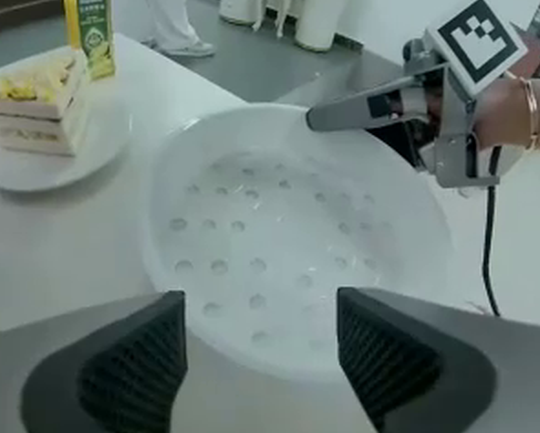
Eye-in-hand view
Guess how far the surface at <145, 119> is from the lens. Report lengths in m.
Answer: Approximately 0.264 metres
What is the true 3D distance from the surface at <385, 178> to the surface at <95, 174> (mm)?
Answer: Approximately 252 millimetres
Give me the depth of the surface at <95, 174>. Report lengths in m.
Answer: Approximately 0.212 metres
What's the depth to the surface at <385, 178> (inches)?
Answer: Approximately 9.1 inches
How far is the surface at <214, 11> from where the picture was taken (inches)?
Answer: Approximately 78.9 inches
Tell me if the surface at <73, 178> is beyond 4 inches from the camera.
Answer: Yes
